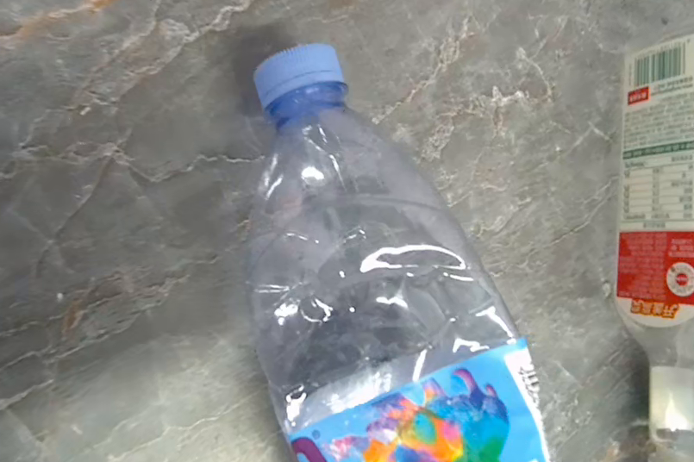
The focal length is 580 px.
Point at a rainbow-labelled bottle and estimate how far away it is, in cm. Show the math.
Position in the image: (399, 364)
Edges: (277, 417), (513, 322)
Span in pixels = sqrt((513 - 277)^2 + (417 - 322)^2) = 254 px
Real span: about 8.3 cm
Depth = focal length * real span / span in pixels = 580 * 8.3 / 254 = 19.0 cm
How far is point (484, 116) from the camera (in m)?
0.266
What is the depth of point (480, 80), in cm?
26.8
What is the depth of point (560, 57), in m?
0.290
